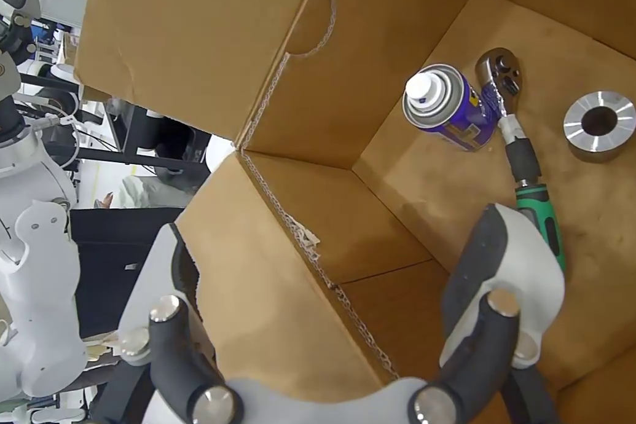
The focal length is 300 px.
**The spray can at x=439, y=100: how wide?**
40 millimeters

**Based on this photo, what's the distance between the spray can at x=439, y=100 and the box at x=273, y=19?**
130 millimeters

